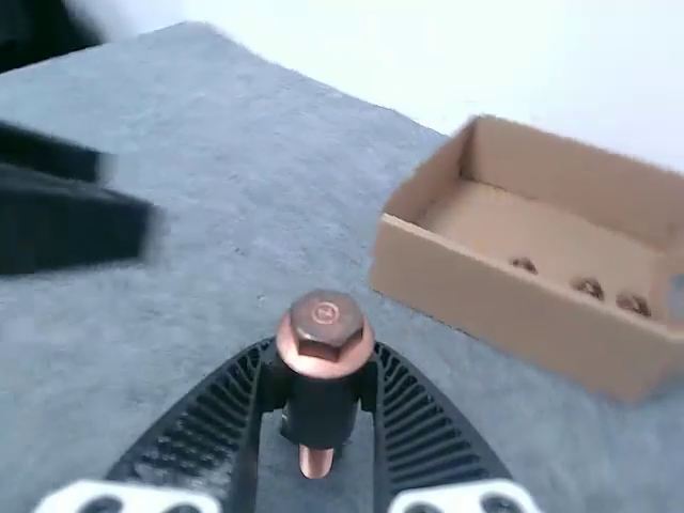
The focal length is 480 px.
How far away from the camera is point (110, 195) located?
12.5cm

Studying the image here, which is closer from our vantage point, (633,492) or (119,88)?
(633,492)

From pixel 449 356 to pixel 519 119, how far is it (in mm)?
288

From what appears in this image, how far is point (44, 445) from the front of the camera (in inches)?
9.98

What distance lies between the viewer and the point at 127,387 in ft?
0.921

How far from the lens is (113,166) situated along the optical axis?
1.403 ft

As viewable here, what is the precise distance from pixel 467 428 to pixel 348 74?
55.8 centimetres

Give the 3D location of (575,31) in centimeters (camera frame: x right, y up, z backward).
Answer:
(19.3, 19.5, -41.8)

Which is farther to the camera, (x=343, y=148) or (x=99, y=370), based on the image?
(x=343, y=148)

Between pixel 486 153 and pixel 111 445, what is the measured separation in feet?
1.217

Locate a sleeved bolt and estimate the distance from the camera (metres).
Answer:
[324, 339], 0.108 metres

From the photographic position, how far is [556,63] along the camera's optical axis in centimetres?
44.1

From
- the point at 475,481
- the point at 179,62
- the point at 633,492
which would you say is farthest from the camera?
the point at 179,62

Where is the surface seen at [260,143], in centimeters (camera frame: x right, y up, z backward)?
(-9.1, 11.1, -47.2)

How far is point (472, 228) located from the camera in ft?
1.326

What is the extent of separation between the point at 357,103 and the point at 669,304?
0.367 meters

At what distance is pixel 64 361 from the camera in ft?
0.950

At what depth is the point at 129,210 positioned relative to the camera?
12.5 cm
